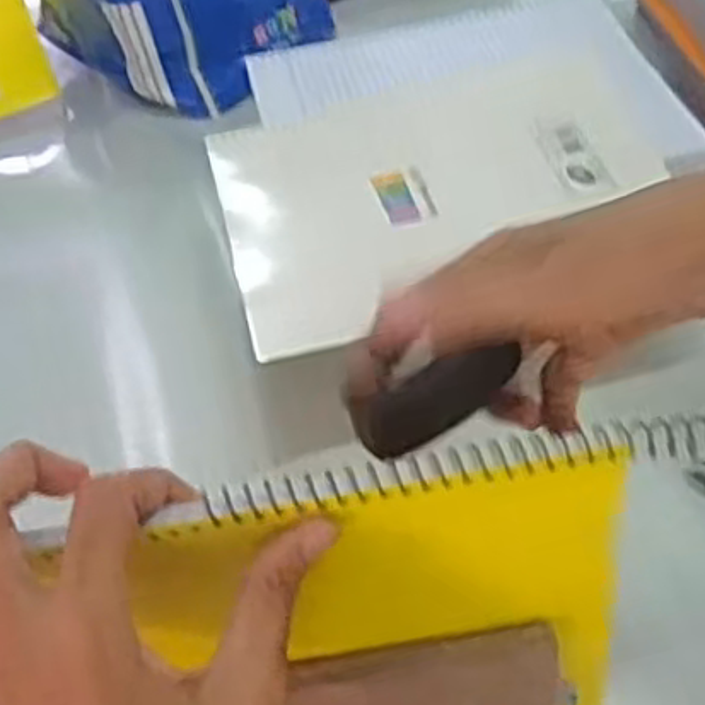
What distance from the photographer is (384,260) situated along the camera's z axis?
22.22 inches

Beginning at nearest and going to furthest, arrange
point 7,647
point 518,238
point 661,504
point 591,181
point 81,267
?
point 7,647, point 518,238, point 661,504, point 591,181, point 81,267

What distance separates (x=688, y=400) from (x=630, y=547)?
0.428ft

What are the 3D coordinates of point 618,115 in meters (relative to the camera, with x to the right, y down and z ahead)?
(0.157, -0.140, 0.607)

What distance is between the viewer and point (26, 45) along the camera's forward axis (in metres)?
0.869

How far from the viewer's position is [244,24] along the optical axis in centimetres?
76.6

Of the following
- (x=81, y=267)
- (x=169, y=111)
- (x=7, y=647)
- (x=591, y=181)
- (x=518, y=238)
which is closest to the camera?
(x=7, y=647)

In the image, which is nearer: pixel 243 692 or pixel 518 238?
pixel 243 692

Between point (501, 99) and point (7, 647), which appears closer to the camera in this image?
point (7, 647)

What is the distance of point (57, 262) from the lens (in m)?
0.700

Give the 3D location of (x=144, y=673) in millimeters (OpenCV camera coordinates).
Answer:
(-56, 87, 283)

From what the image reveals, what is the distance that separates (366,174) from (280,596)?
349 millimetres

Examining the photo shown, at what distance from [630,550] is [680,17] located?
0.387 meters

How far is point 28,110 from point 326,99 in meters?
0.285

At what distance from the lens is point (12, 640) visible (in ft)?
0.919

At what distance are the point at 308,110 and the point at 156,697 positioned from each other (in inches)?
18.08

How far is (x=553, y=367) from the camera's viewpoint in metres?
0.396

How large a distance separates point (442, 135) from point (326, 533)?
35.8cm

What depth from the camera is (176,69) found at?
0.762 meters

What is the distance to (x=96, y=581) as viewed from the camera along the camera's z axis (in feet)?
0.933

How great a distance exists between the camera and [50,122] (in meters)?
0.815

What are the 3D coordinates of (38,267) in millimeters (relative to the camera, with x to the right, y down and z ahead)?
(-208, -57, 698)

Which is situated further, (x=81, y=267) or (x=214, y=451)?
(x=81, y=267)
